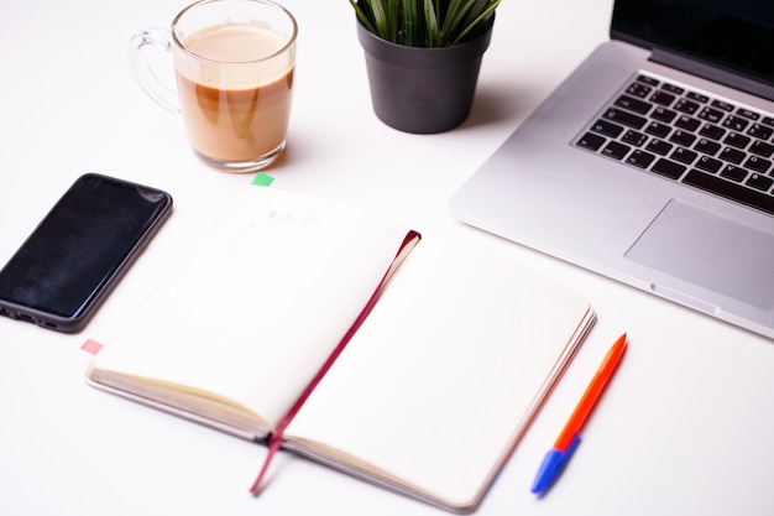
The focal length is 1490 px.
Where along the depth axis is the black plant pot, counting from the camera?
Around 1096 mm.

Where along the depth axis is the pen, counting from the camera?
Around 929 mm.

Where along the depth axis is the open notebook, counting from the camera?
Around 942 mm.

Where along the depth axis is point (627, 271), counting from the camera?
Around 1013 mm.

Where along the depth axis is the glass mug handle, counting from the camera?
Around 1102 mm.

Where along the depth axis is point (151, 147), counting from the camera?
Around 1122 mm.

